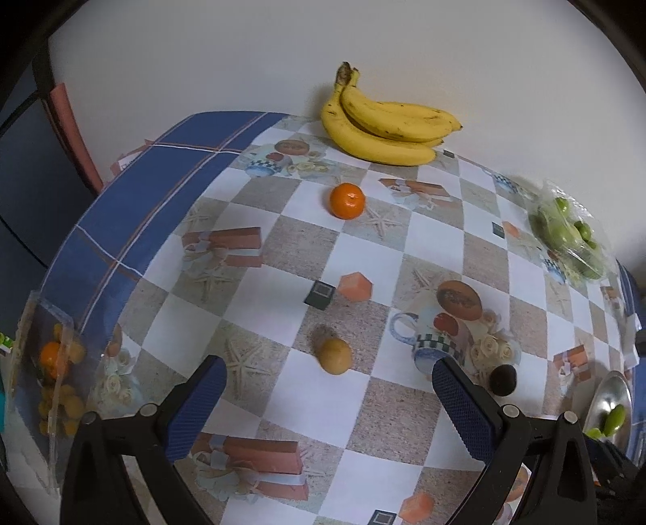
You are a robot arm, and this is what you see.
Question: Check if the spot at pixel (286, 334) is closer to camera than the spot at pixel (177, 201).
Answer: yes

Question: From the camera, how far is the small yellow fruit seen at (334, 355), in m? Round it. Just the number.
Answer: 0.17

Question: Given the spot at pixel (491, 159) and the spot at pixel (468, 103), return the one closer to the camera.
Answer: spot at pixel (468, 103)

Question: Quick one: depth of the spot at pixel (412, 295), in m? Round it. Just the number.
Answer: 0.21

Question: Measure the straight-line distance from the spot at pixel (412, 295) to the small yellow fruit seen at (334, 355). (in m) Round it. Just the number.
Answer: 0.09

